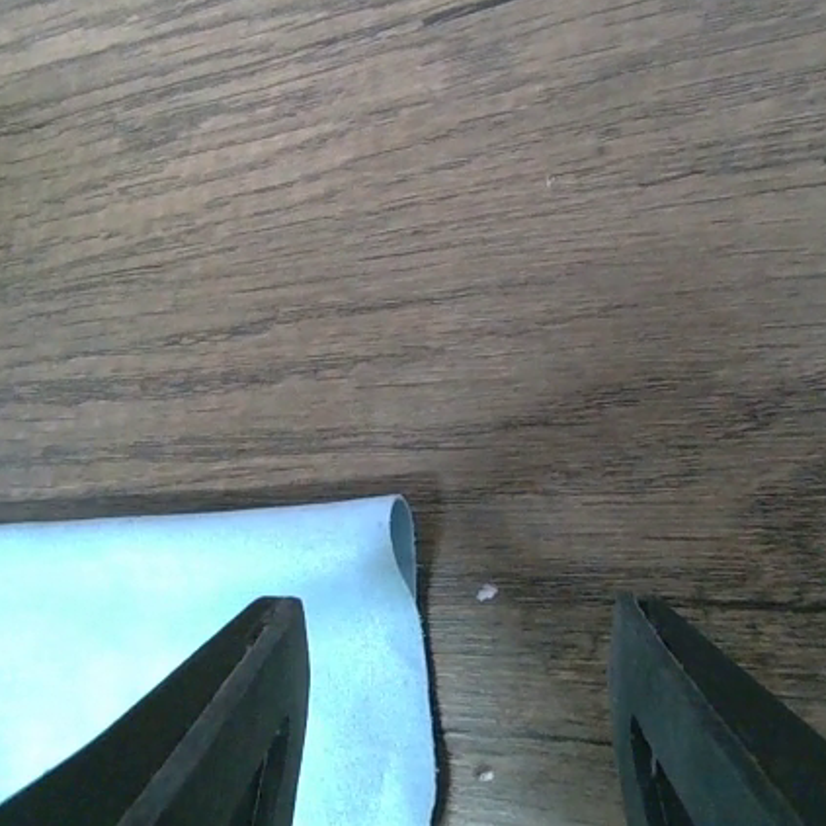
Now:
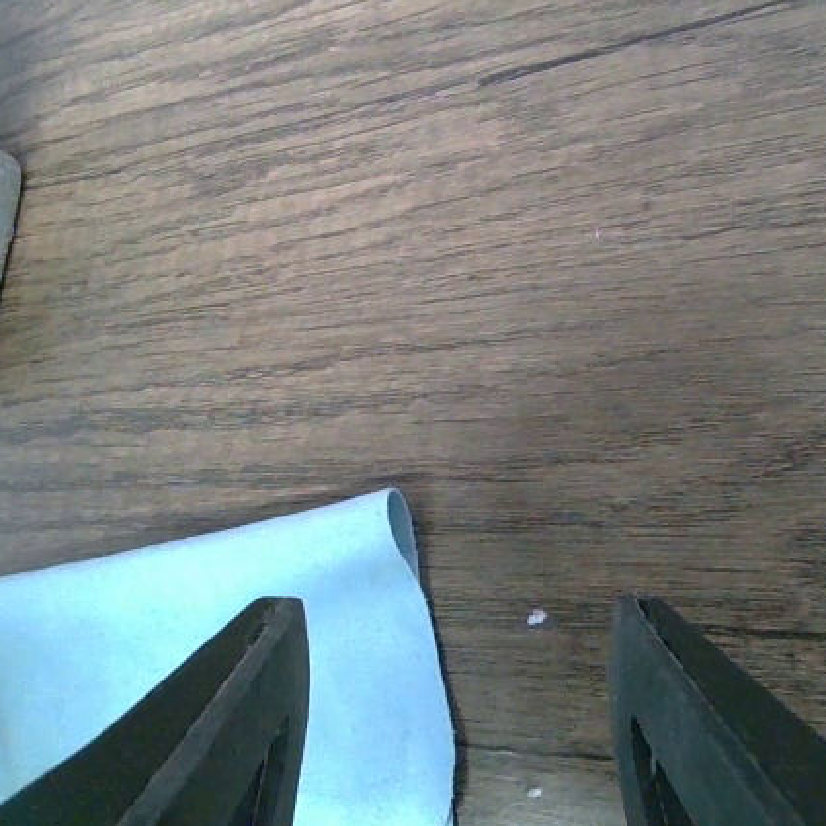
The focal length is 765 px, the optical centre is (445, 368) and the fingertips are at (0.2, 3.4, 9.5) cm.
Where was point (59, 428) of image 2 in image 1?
out of view
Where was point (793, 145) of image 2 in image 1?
[756, 82]
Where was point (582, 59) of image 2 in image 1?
out of view
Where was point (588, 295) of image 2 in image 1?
[539, 248]
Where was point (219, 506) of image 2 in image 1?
[153, 481]
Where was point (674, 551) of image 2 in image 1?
[631, 519]
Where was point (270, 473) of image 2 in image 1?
[206, 445]
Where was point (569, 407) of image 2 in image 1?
[519, 368]
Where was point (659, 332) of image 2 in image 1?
[614, 287]
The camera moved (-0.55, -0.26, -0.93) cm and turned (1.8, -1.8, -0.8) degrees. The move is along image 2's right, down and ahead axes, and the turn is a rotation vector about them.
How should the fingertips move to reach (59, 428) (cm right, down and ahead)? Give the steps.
Match in image 1: out of view, so can't triangulate
Depth by eye ≈ 18.2 cm
Right of the camera = (x - centre x) × depth / focal length = (59 - 445) × 18.2 / 765 = -9.2 cm
Down from the camera = (y - centre y) × depth / focal length = (428 - 368) × 18.2 / 765 = 1.4 cm
From the fingertips = (right, down, depth) - fingertips = (-9.2, 1.4, 18.2) - (0.2, 3.4, 9.5) = (-9.4, -2.0, 8.7) cm
Would closing now pinch that exact spot? no
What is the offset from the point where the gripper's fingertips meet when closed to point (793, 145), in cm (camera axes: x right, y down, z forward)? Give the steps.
Match in image 1: (756, 82)
Lens distortion: small
Without the rotation = (756, 82) rotated by (-1.8, 1.8, 0.8) degrees = (785, 110)
Parallax in y = 110 - 145 = -35 px
Pixels from centre = 110 - 368 = -258 px
Depth = (focal length × move down - pixels from centre × move ahead) / parallax = (765 × (-0.26) - (-258) × (-0.93)) / (-35) = (-198.9 - 239.94) / (-35) = -438.84 / (-35) = 12.5 cm
Right of the camera = (x - centre x) × depth / focal length = (793 - 445) × 12.5 / 765 = 5.7 cm
Down from the camera = (y - centre y) × depth / focal length = (145 - 368) × 12.5 / 765 = -3.6 cm
From the fingertips = (right, down, depth) - fingertips = (5.7, -3.6, 12.5) - (0.2, 3.4, 9.5) = (5.5, -7.0, 3.0) cm
Would closing now pinch that exact spot? no
